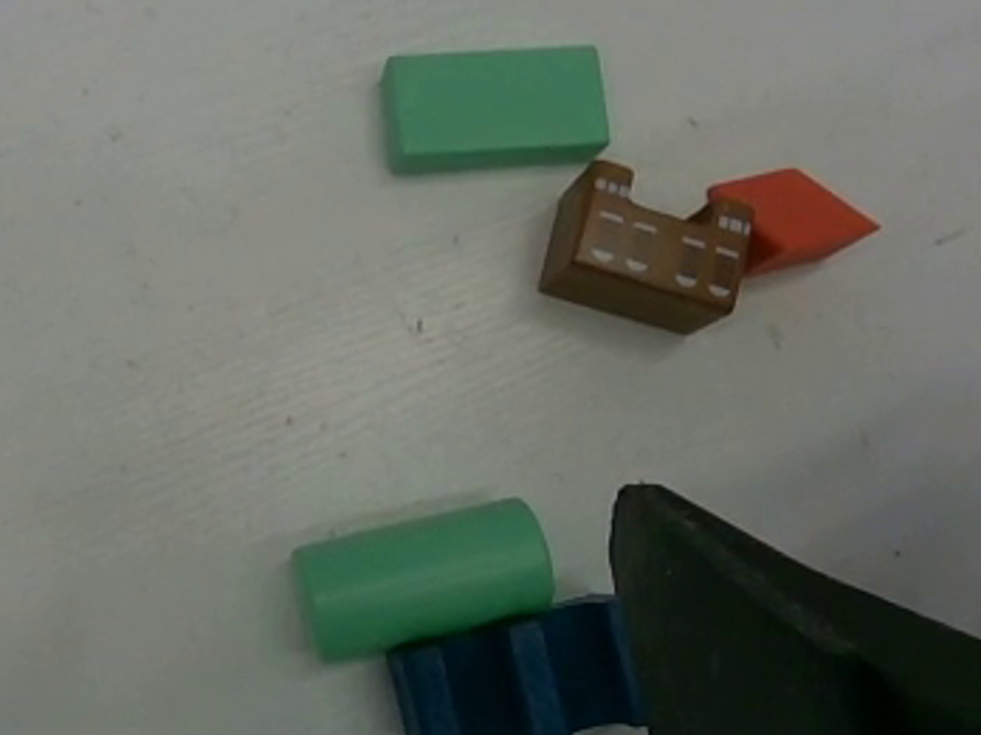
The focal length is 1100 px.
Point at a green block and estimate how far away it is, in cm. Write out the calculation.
Position in the image: (528, 105)
Edge pixels: (388, 115), (604, 100)
Span in the image = √((604 − 388)² + (115 − 100)²) = 217 px
Physical span ≈ 6.0 cm
Distance = focal length × physical span / span in the image = 1100 × 6.0 / 217 = 30.4 cm
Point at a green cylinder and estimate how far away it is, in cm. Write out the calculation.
Position in the image: (472, 567)
Edge pixels: (306, 608), (544, 549)
Span in the image = √((544 − 306)² + (608 − 549)²) = 245 px
Physical span ≈ 5.9 cm
Distance = focal length × physical span / span in the image = 1100 × 5.9 / 245 = 26.5 cm
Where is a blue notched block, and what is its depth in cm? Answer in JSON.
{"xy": [534, 680], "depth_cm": 25.7}
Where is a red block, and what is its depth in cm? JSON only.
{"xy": [804, 223], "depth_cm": 29.4}
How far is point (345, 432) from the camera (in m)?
0.292
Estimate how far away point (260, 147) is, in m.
0.303
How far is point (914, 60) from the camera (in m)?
0.336
